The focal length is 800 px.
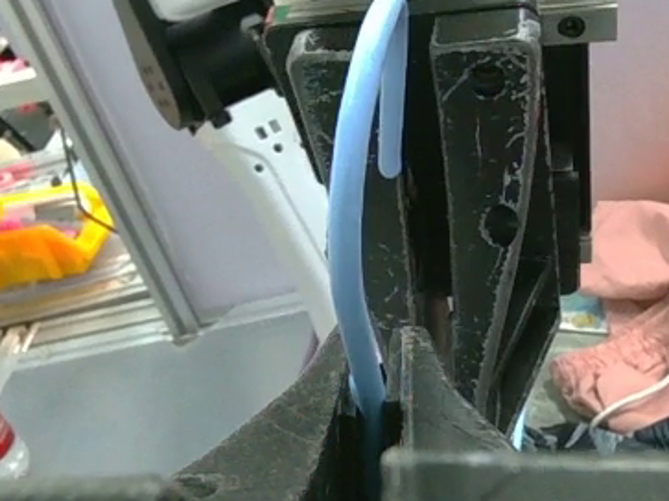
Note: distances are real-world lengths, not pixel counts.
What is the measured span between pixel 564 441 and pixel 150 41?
352 mm

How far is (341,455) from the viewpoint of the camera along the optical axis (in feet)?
0.274

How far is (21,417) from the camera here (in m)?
0.859

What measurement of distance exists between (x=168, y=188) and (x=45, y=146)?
0.778m

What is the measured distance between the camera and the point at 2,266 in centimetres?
106.1

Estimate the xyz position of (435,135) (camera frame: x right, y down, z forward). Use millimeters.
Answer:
(24, -26, 182)

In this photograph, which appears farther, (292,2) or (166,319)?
(166,319)

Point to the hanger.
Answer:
[362, 172]

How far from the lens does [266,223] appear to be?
544 millimetres

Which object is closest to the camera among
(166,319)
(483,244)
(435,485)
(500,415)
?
(435,485)

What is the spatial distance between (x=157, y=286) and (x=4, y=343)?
25.0 centimetres

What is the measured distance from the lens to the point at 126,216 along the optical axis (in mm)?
819

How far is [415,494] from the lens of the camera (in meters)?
0.033

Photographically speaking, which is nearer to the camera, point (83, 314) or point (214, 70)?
point (214, 70)

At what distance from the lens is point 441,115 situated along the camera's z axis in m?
0.170

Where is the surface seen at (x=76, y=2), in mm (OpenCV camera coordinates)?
(-224, -218, 724)

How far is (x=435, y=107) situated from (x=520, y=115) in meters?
0.022

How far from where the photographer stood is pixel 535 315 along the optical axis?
0.218 meters
